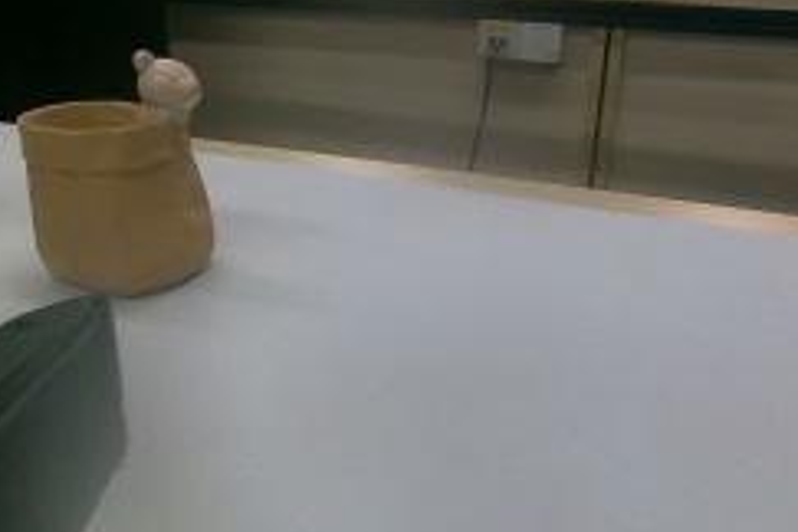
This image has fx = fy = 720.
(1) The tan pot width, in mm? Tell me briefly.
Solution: To grasp the tan pot, the gripper must open about 75mm.
